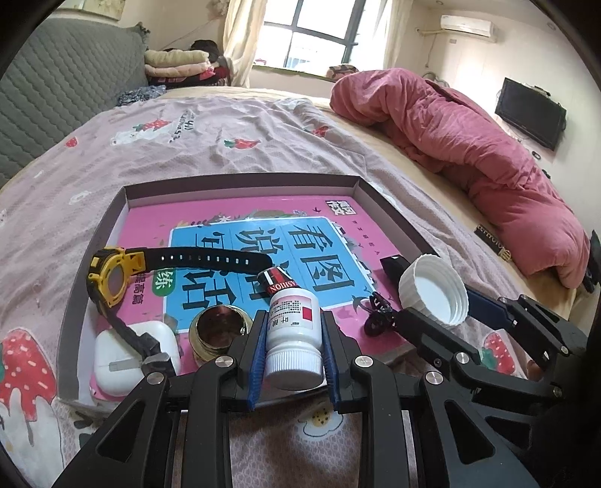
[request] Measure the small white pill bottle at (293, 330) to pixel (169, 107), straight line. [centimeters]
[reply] approx. 78.9 centimeters
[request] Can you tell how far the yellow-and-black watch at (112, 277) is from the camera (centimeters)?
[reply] approx. 12.2 centimeters
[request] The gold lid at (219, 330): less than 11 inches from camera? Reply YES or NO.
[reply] YES
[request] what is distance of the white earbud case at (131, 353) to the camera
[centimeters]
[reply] approx. 9.6 centimeters
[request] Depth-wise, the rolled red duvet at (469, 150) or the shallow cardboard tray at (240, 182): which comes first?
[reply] the shallow cardboard tray
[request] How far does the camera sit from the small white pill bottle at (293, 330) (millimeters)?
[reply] approx. 96 millimeters
